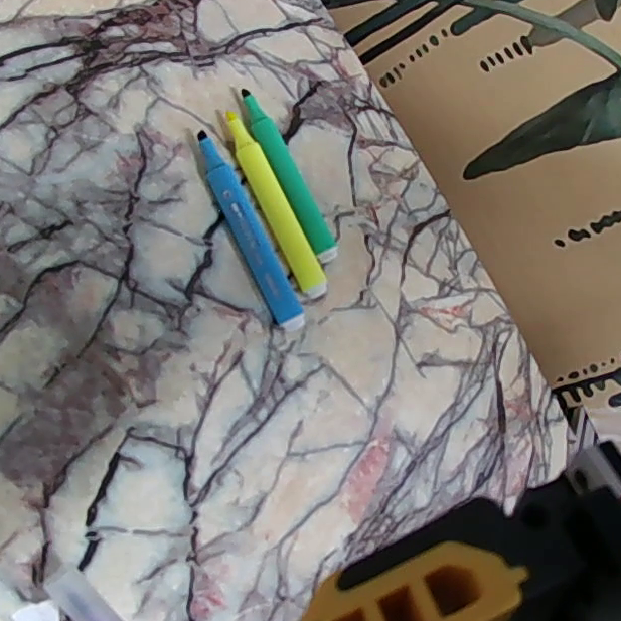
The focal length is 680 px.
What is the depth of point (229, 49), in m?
0.42
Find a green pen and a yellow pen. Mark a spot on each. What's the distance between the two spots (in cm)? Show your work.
Green pen: pixel (263, 130), depth ≈ 40.2 cm
Yellow pen: pixel (294, 248), depth ≈ 38.6 cm
Gap across the image ≈ 7.9 cm
Depth gap = 40.2 - 38.6 = 1.6 cm
Distance = √(gap across the image² + depth gap²) = √(7.9² + 1.6²) = 8.1 cm
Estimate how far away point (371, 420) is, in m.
0.41
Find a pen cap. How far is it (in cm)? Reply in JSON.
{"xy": [70, 591], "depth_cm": 21.6}
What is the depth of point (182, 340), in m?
0.31
